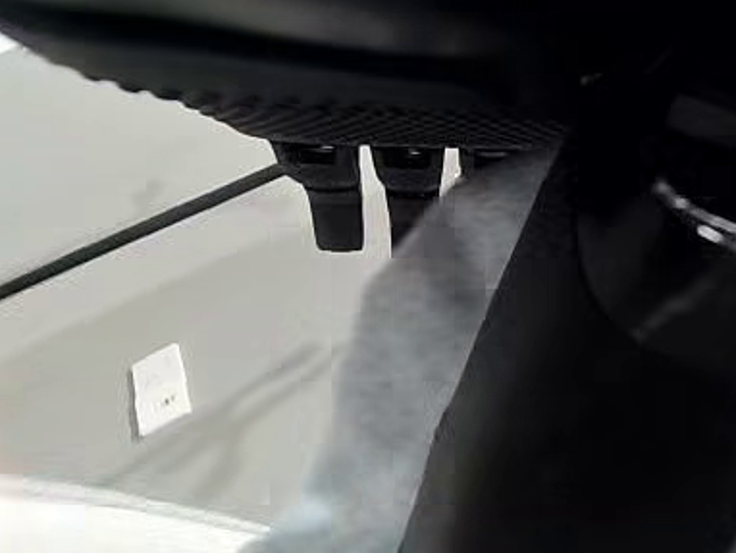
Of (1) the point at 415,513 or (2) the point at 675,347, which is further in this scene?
(1) the point at 415,513

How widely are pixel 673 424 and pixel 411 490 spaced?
0.072 m

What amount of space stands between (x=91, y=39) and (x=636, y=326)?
60mm

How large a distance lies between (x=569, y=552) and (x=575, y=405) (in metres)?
0.019

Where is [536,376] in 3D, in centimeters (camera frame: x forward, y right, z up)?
(6.4, 1.9, -1.1)

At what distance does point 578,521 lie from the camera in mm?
66

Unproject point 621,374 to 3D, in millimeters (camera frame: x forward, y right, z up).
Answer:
(58, 26, -10)

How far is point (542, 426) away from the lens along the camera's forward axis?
0.212ft

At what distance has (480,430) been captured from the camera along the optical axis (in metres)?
0.072

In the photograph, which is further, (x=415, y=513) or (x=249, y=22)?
(x=415, y=513)

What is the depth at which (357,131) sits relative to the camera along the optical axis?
3.26 inches

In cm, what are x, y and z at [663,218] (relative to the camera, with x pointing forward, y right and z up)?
(5.1, 2.8, 0.5)

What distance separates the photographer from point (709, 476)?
59 millimetres

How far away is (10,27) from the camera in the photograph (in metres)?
0.064

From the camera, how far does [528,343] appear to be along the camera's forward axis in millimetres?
65

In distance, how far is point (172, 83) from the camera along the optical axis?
6.7 cm

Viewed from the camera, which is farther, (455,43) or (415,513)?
(415,513)

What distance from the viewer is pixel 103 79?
6.9 cm

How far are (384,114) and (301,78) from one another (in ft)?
0.046

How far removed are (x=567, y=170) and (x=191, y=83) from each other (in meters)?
0.041
